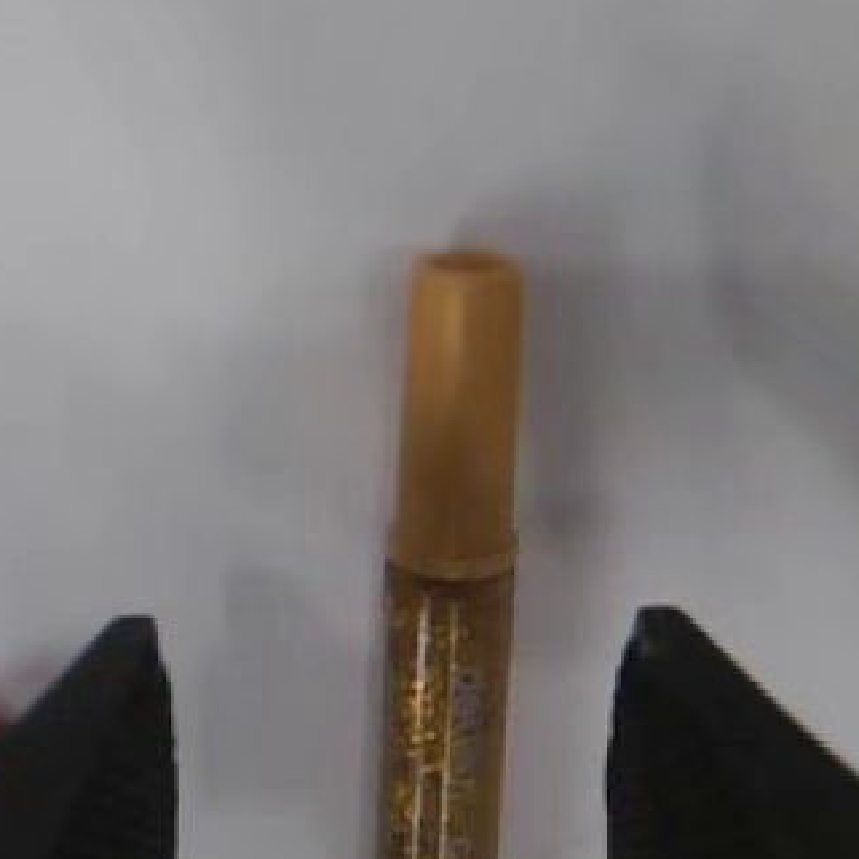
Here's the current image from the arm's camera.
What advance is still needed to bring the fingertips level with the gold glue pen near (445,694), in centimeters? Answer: 1.2 cm more.
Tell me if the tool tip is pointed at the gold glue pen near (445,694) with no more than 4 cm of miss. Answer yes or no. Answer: Yes.
